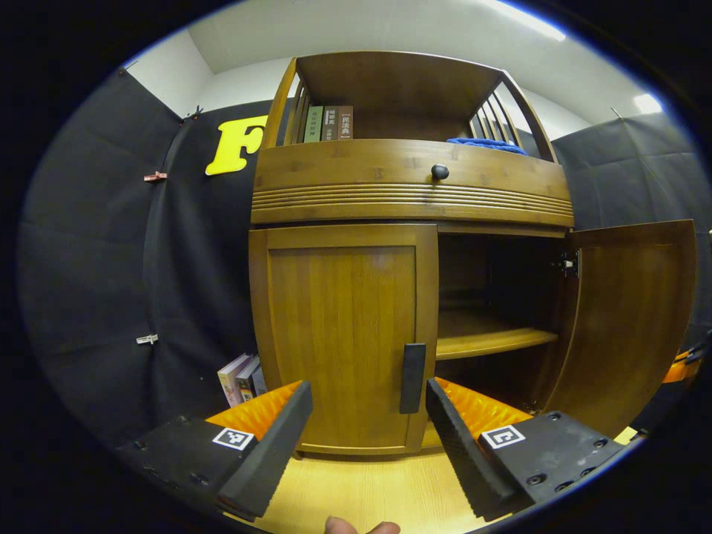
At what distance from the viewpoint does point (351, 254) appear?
332mm

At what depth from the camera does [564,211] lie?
0.291 metres

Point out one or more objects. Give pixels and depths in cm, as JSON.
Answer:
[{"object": "bare shelf", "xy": [491, 343], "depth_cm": 36.2}, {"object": "blue cloth", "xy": [487, 144], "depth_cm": 38.5}, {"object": "drawer knob", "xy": [440, 171], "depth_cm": 29.8}, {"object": "wooden shoe cabinet", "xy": [413, 193], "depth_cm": 32.3}, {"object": "dark upright handle", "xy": [412, 377], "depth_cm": 30.2}]

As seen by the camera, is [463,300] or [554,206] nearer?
[554,206]

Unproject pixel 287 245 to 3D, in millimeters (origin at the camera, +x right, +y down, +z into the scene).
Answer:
(-99, -36, 331)

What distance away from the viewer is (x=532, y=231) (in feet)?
1.033

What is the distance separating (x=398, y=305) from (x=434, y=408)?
22.3 centimetres

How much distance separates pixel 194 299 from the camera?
0.746m

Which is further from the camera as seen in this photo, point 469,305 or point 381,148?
point 469,305

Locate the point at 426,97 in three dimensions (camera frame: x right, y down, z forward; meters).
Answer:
(0.227, -0.653, 0.580)

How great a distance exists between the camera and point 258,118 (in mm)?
758

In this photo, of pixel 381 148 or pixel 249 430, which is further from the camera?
pixel 381 148

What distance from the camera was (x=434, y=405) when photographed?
4.48 inches

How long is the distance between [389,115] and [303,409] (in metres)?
0.946

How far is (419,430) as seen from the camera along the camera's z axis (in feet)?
1.125

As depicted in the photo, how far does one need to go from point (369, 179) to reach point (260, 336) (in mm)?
318

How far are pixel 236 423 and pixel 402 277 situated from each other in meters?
0.290

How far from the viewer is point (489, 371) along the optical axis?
1.947ft
